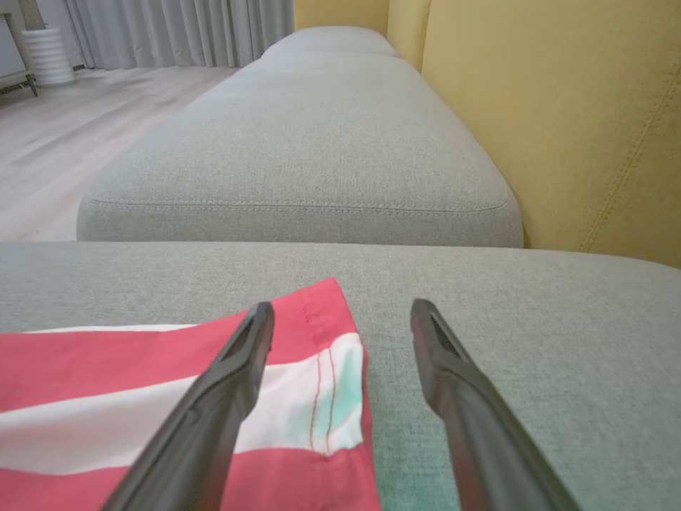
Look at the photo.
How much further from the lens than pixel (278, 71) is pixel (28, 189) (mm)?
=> about 323 mm
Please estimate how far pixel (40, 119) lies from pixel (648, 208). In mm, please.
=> about 2548 mm
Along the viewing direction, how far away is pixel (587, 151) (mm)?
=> about 361 mm
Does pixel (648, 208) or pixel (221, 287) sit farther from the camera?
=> pixel (648, 208)
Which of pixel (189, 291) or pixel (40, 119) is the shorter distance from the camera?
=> pixel (189, 291)
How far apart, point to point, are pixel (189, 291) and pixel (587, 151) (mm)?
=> about 396 mm
